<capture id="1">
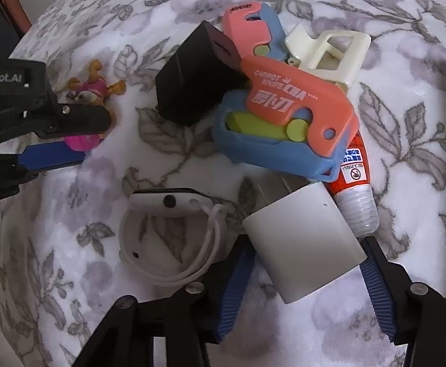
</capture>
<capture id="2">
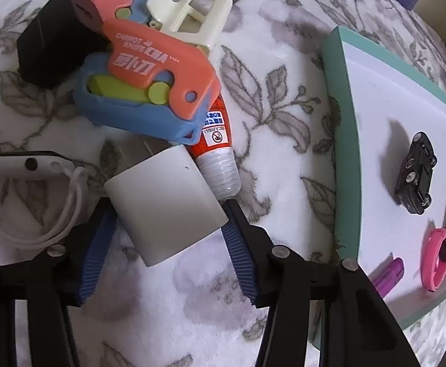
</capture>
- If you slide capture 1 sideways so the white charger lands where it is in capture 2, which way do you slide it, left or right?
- left
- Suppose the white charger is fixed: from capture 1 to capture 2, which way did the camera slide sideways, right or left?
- right
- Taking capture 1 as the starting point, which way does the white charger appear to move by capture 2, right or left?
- left
